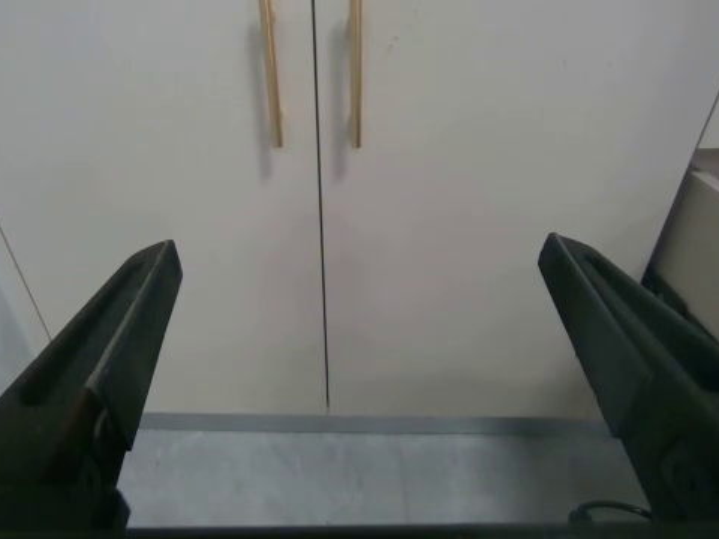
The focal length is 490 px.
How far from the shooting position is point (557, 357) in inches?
27.99

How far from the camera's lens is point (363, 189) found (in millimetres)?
558

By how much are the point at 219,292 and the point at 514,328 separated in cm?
40.0

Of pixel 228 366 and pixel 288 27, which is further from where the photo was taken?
pixel 228 366

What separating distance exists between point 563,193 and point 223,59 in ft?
1.29

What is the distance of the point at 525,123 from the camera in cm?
52.0

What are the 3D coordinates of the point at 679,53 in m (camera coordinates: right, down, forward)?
(0.304, -0.207, 0.487)

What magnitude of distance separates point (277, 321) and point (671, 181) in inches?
19.59

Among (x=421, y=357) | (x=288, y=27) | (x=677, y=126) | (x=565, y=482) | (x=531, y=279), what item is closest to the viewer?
(x=288, y=27)

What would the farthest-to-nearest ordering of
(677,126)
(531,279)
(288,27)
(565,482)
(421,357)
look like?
(565,482) → (421,357) → (531,279) → (677,126) → (288,27)

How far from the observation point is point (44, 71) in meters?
0.47

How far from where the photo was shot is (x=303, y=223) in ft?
1.91

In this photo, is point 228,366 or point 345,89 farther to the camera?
point 228,366

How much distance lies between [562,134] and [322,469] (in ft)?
2.03

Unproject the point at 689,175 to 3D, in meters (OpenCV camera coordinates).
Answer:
(0.374, -0.106, 0.580)

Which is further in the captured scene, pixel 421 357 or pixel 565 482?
pixel 565 482

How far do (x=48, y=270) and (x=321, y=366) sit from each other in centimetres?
39.0

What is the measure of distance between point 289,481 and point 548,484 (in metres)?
0.42

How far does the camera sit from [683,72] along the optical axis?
0.50 m

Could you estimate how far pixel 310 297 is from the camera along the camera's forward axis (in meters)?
0.64

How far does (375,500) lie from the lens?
78.0 cm

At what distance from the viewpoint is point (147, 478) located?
787 mm

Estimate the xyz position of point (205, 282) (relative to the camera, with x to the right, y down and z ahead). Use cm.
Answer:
(-20.1, 1.6, 62.7)
